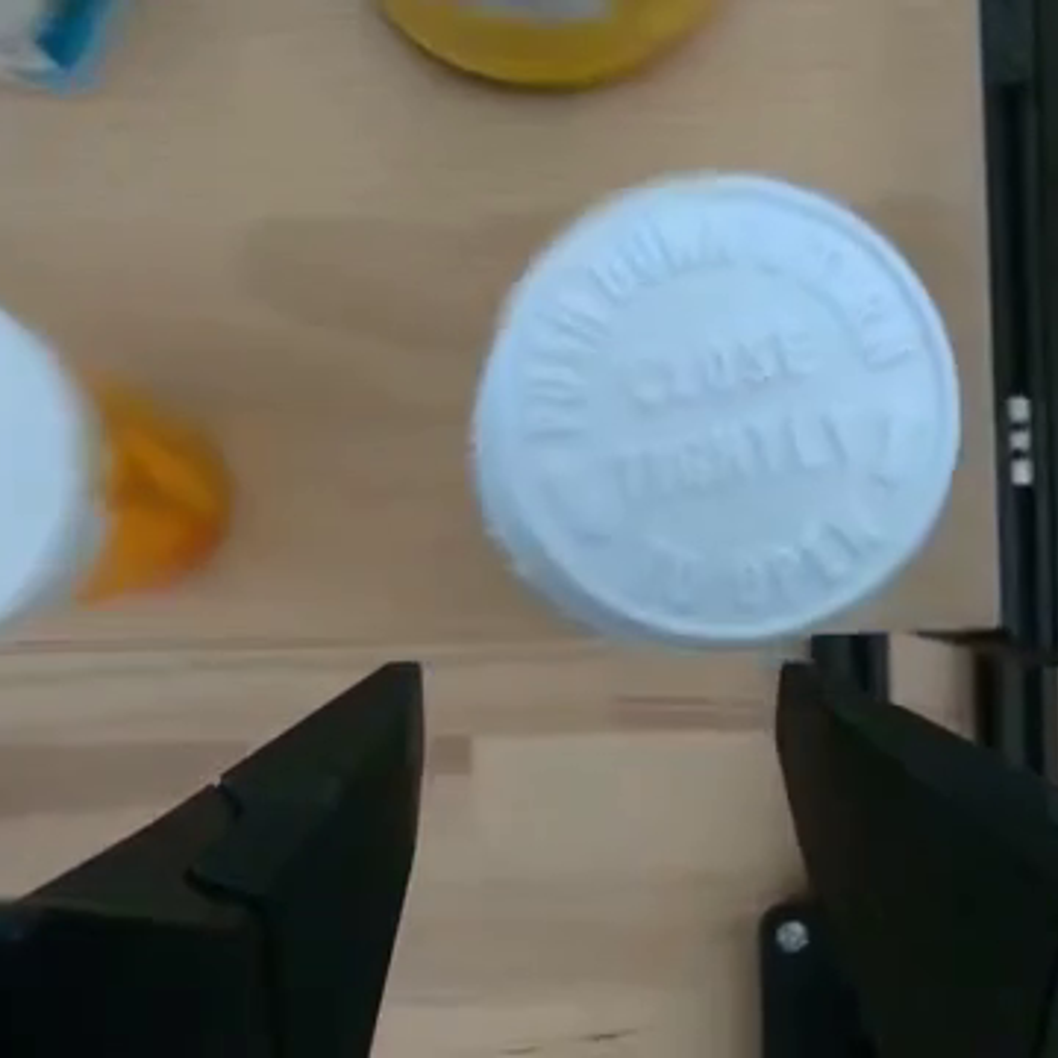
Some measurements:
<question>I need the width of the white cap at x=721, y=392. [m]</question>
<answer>The real width of the white cap at x=721, y=392 is roughly 0.047 meters.</answer>
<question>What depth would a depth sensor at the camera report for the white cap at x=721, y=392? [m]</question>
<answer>The depth of the white cap at x=721, y=392 is 0.089 meters.</answer>
